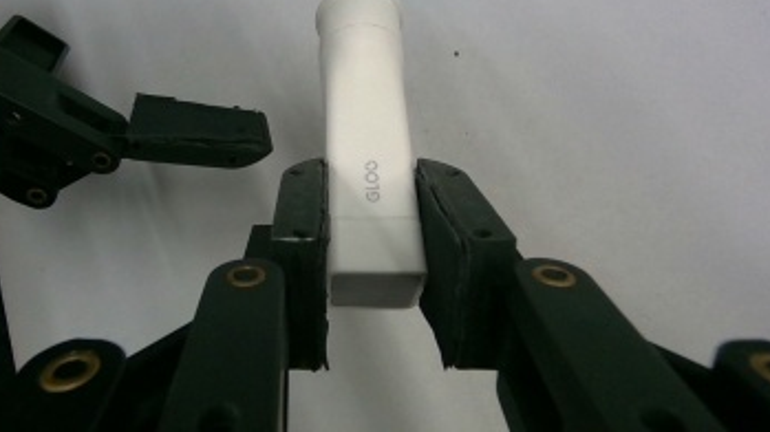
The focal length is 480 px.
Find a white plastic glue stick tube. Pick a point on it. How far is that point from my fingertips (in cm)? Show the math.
Where the fingertips would meet: pixel (365, 195), depth ≈ 11.2 cm
White plastic glue stick tube: pixel (376, 241), depth ≈ 7.8 cm
Forward = object depth − fingertip depth = 7.8 − 11.2 = -3.4 cm
Right of the fingertips ≈ -0.1 cm
Down from the fingertips ≈ 0.6 cm
Distance = √(forward² + right² + down²) = √((-3.4)² + (-0.1)² + 0.6²) = 3.5 cm
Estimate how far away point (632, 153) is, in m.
0.182
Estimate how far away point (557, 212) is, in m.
0.174
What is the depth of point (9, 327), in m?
0.168
